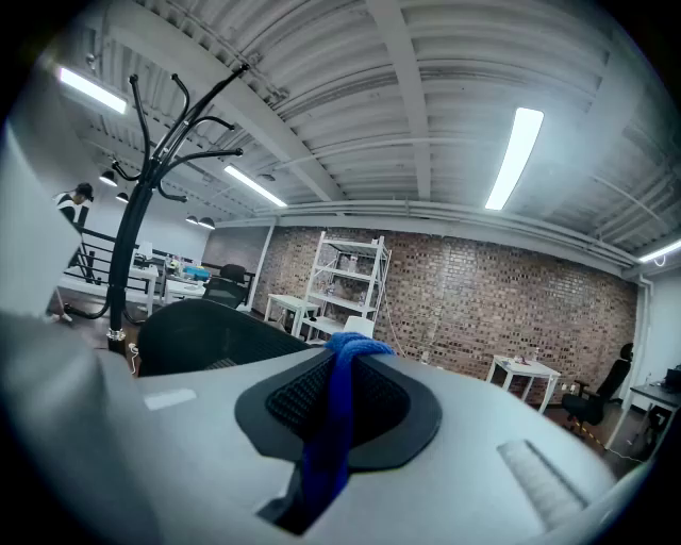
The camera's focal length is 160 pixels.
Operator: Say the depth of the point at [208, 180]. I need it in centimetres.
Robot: 278 centimetres
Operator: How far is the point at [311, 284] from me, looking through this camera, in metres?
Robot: 2.44 metres
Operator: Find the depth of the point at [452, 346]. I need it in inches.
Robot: 76 inches
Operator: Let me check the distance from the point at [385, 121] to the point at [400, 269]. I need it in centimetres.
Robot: 203 centimetres
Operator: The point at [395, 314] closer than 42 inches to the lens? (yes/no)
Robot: No
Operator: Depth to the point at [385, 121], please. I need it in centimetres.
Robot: 134 centimetres
